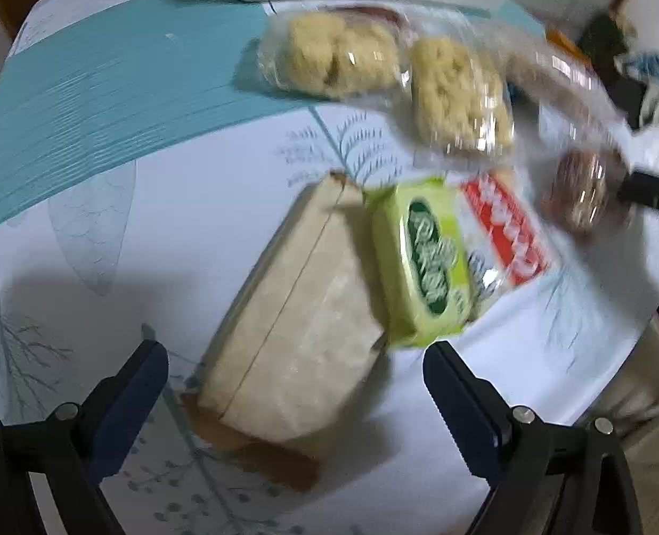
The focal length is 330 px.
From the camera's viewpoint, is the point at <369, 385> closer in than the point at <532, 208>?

Yes

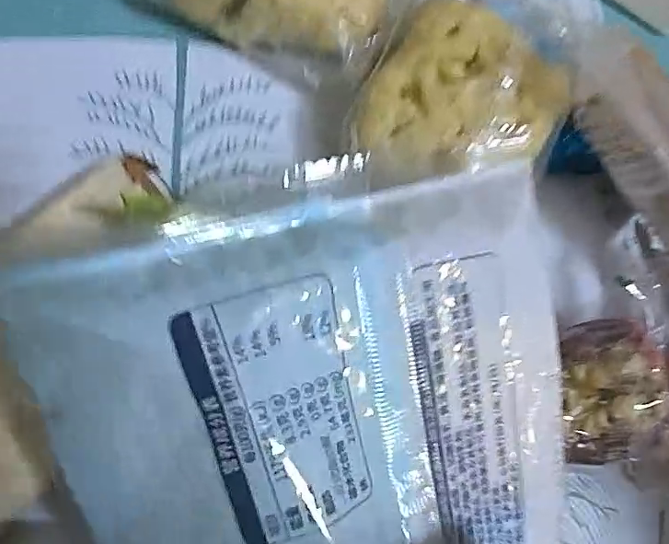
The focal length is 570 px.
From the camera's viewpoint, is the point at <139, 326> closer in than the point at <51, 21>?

Yes

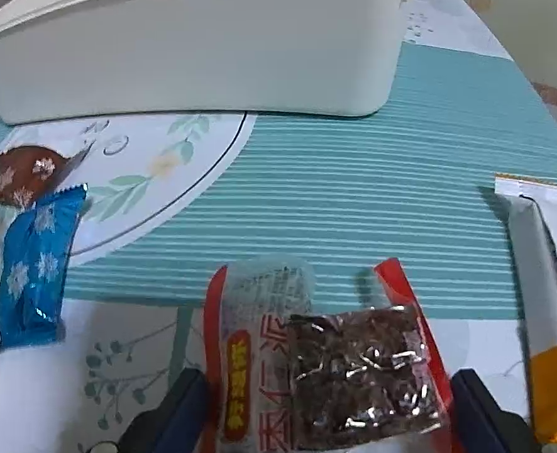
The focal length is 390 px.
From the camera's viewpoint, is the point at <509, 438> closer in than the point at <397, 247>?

Yes

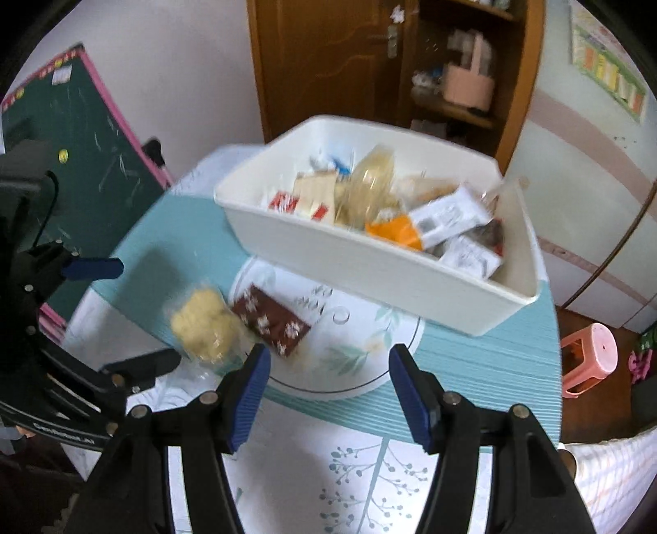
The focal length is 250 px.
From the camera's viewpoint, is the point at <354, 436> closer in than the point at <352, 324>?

Yes

